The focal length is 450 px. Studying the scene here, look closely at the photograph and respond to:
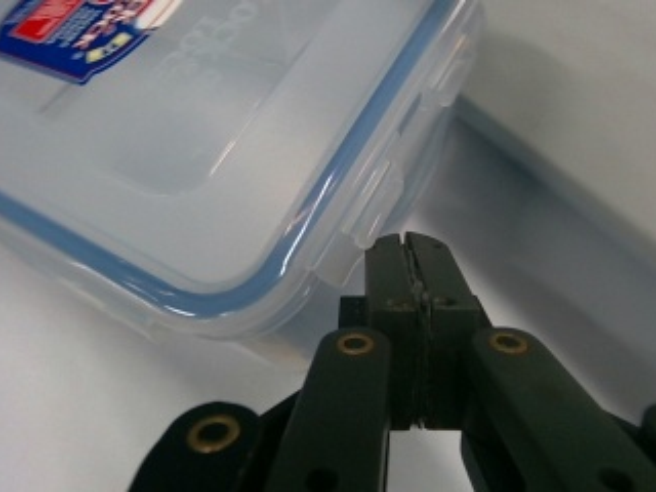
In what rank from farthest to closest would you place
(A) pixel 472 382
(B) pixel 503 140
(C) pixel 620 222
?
(B) pixel 503 140, (C) pixel 620 222, (A) pixel 472 382

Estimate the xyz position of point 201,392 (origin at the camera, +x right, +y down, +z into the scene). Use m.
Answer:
(-0.040, 0.047, 0.147)

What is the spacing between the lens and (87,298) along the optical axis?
0.171m

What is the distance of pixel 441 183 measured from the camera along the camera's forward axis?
15.9 cm

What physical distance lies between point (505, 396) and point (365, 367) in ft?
0.065

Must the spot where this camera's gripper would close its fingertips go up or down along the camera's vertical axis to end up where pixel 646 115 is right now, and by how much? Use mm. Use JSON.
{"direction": "up", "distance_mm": 49}

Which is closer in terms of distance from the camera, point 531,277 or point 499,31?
point 531,277

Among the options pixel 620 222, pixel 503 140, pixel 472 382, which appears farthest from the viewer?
pixel 503 140

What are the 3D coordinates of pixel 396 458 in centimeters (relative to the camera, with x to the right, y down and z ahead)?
(2.0, 6.0, 12.4)

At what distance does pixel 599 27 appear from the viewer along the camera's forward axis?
15.8 cm

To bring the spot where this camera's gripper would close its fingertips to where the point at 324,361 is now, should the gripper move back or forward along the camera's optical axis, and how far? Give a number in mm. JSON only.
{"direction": "back", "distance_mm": 44}

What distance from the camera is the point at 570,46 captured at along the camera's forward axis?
0.157 metres

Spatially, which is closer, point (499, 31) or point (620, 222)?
point (620, 222)

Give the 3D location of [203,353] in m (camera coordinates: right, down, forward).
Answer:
(-0.041, 0.036, 0.152)

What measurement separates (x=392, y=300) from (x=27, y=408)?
145 mm

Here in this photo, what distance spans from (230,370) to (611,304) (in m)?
0.119

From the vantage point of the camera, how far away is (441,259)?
3.73 inches

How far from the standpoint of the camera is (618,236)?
0.134 m

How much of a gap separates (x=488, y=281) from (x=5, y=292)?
0.182 metres

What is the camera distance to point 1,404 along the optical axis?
0.162 meters

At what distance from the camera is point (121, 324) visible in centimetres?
16.4

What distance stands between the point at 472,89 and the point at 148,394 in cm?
15.4

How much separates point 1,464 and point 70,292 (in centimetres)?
5.9

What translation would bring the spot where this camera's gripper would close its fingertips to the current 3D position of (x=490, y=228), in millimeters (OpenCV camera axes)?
(37, -12, 36)

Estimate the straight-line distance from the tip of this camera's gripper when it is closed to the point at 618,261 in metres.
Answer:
0.076

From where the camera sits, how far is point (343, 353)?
69mm
